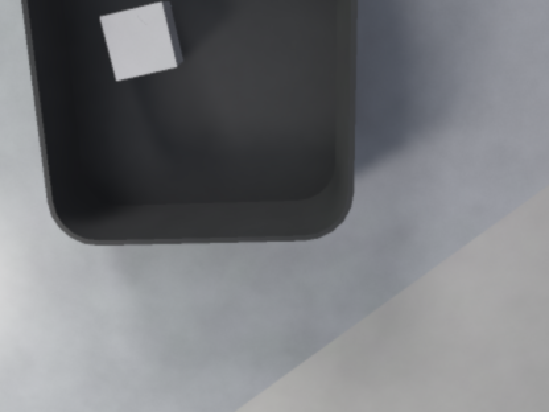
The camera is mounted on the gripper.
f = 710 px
So how far away from us is the bin @ 240,44 in this picture? No need to be exact. Use a full sentence. Answer: From where the picture was taken, the bin @ 240,44 is about 41 centimetres away.
The spot at 13,304 nearer to the lens than the cube @ 141,40? Answer: no
Does the spot at 499,320 lie beyond 90 centimetres of the camera? Answer: no
